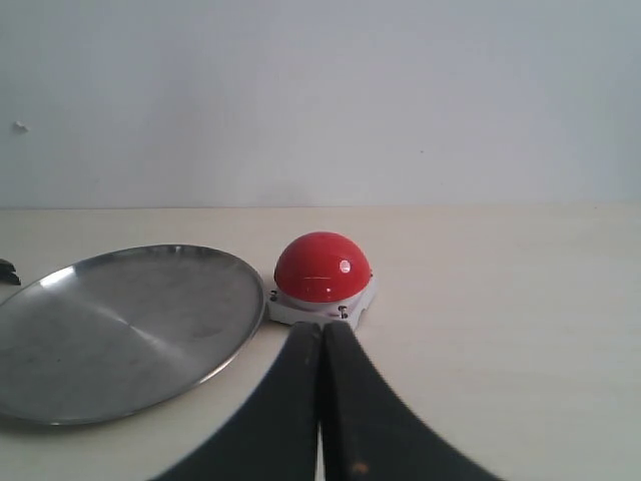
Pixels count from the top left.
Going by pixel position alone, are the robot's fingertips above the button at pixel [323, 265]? no
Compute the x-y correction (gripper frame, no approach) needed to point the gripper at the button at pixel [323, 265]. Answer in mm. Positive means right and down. [8, 122]
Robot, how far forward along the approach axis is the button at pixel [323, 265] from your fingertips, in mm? 307
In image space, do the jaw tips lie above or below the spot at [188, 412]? above
